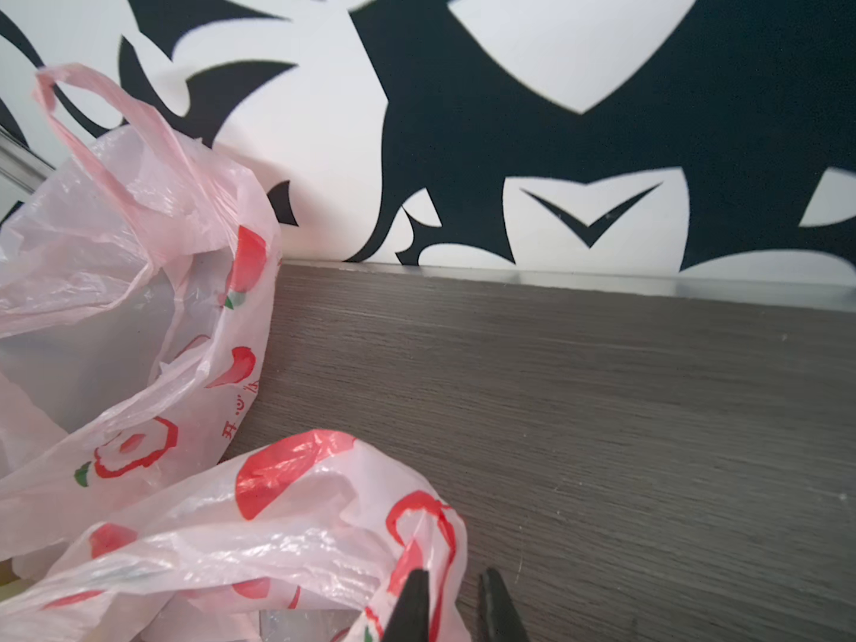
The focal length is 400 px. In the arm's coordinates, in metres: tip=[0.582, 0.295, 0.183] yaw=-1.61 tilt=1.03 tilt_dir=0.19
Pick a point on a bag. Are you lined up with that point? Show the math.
Bag: pixel (67, 345)
Going straight down, the gripper lands at: (566, 599)
Gap right in the picture ≈ -0.336 m
Gap up in the picture ≈ 0.153 m
Picture right, in the arm's axes = (cos(yaw), sin(yaw)) = (cos(-1.61), sin(-1.61)) = (-0.039, -0.999)
Picture up, in the arm's axes = (-sin(yaw), cos(yaw)) = (0.999, -0.039)
Move = gap right × picture right + gap up × picture up = -0.336 × (-0.039, -0.999) + 0.153 × (0.999, -0.039) = (0.166, 0.330) m
Target = tip + move = (0.582, 0.295) + (0.166, 0.330) = (0.748, 0.625) m
Distance to move = √(0.166² + 0.330²) = 0.369 m
Lined up (within 0.02 m)? 0.369 ≥ 0.02, so no
